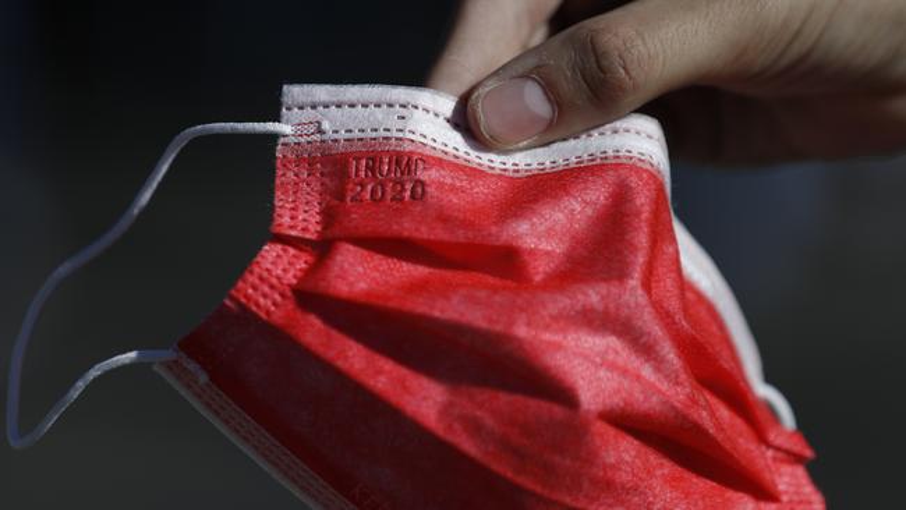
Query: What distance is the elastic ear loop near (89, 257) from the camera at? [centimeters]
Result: I'd say 33 centimeters.
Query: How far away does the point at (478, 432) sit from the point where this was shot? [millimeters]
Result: Close to 319 millimeters.
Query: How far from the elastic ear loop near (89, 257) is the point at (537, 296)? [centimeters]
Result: approx 9 centimeters
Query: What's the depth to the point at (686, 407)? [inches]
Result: Around 13 inches.
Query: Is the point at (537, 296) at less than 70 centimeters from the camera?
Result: yes
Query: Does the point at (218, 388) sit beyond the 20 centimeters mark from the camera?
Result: yes
